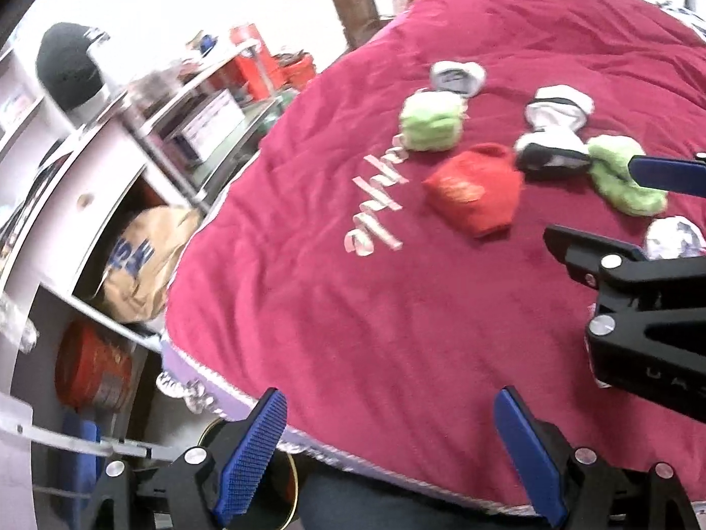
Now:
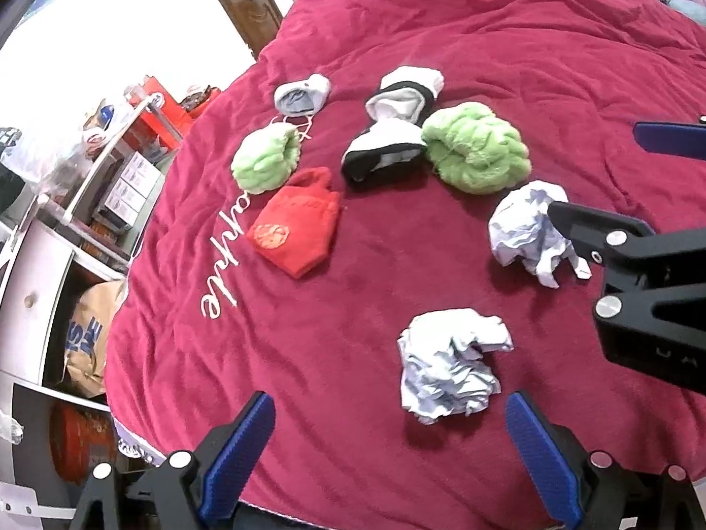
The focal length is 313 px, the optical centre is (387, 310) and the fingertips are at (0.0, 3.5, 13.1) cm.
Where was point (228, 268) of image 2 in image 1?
[385, 210]
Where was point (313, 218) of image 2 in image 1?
[505, 186]
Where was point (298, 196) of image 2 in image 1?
[486, 163]
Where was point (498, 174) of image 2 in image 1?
[650, 202]
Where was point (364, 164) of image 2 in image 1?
[540, 157]
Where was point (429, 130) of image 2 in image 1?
[596, 149]
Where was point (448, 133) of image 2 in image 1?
[617, 158]
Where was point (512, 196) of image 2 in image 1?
[659, 223]
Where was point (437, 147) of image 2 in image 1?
[599, 164]
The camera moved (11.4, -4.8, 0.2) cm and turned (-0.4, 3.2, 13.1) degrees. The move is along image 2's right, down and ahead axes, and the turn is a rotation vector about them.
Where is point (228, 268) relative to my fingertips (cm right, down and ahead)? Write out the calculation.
In image 1: (385, 210)
Lens distortion: too large to triangulate
Depth by eye: about 27.1 cm
Right of the camera: about -15.2 cm
Down from the camera: about -4.1 cm
From the fingertips = (right, down, depth) - fingertips = (-15.2, -4.1, 27.1) - (0.0, 3.5, 13.1) = (-15.2, -7.6, 14.0) cm
Between the fingers? no
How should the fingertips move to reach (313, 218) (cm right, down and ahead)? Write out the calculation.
In image 1: (505, 186)
Lens distortion: too large to triangulate
Depth by eye: about 22.9 cm
Right of the camera: about -5.7 cm
Down from the camera: about -7.1 cm
From the fingertips = (right, down, depth) - fingertips = (-5.7, -7.1, 22.9) - (0.0, 3.5, 13.1) = (-5.7, -10.6, 9.8) cm
Between the fingers? no
